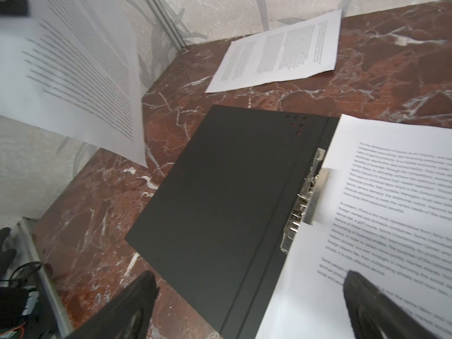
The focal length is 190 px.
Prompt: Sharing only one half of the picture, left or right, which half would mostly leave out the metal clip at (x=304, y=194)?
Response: Left.

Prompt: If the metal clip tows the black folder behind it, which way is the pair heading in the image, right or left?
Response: Right.

